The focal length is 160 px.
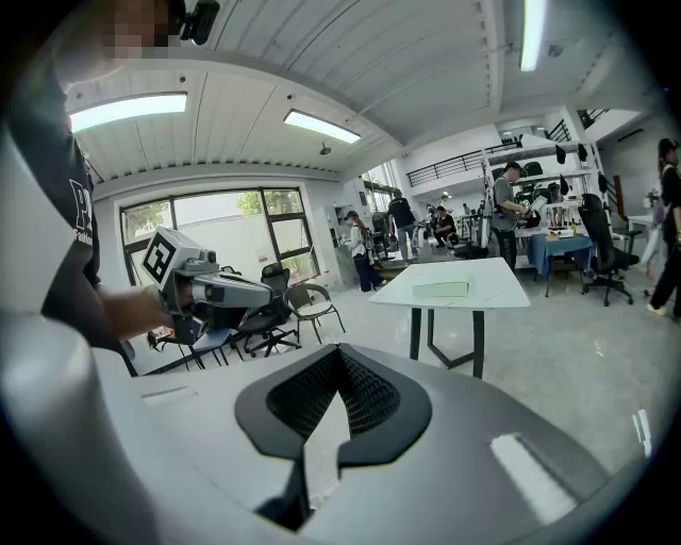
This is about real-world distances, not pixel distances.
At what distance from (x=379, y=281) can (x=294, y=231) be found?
2.194 metres

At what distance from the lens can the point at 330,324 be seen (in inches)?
88.49

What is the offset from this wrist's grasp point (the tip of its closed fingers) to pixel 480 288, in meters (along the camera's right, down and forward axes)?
(0.632, 0.047, 0.485)

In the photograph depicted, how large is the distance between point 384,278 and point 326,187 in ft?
8.826

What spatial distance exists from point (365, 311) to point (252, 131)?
310.8 centimetres

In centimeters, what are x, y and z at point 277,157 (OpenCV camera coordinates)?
(-119.9, -205.5, 256.7)

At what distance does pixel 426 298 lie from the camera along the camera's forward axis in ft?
2.221

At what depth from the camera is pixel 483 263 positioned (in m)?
0.855

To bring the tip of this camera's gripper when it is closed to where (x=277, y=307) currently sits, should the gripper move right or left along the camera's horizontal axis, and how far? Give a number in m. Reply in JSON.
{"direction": "left", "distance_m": 0.723}

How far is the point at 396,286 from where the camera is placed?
0.926 meters

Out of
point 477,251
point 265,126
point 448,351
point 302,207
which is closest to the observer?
point 448,351

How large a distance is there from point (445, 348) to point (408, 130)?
3.580 m

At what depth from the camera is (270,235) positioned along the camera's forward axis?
312.2 cm

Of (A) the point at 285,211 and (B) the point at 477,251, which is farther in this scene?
(A) the point at 285,211

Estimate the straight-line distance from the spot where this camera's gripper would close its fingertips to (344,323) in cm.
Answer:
221.0

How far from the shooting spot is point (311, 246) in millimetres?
3877

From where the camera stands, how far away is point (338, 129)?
176.1 cm

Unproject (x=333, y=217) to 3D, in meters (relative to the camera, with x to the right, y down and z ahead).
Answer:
(-0.168, -1.068, 3.419)

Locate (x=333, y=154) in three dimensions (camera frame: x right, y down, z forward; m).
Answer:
(-0.166, -2.403, 3.063)

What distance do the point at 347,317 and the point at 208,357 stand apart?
2.303 meters

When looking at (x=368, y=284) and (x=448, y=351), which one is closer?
(x=448, y=351)

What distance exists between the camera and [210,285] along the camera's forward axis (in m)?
0.178

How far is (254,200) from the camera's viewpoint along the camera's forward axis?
295.7 centimetres

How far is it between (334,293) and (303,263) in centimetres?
101.9

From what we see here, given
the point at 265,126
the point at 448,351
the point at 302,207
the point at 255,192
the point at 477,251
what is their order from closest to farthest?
the point at 448,351 < the point at 265,126 < the point at 477,251 < the point at 255,192 < the point at 302,207

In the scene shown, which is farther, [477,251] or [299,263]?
[299,263]

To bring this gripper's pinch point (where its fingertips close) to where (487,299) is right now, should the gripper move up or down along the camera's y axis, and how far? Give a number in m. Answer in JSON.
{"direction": "down", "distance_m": 0.075}
